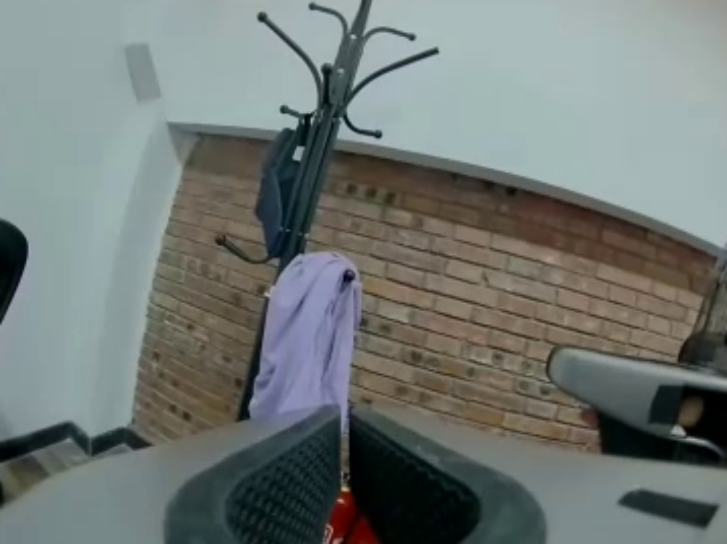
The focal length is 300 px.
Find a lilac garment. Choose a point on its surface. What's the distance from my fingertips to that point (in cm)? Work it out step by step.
Where the fingertips would meet: at (356, 400), depth ≈ 11.0 cm
Lilac garment: at (315, 309), depth ≈ 48.7 cm
Ahead = object depth - fingertip depth = 48.7 - 11.0 = 37.7 cm
Right of the fingertips ≈ -4.0 cm
Down from the fingertips ≈ 2.6 cm
Total distance = √(ahead² + right² + down²) = √(37.7² + (-4.0)² + 2.6²) = 38.0 cm
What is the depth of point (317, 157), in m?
0.570
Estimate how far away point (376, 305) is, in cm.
94.0
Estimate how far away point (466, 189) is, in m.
0.907
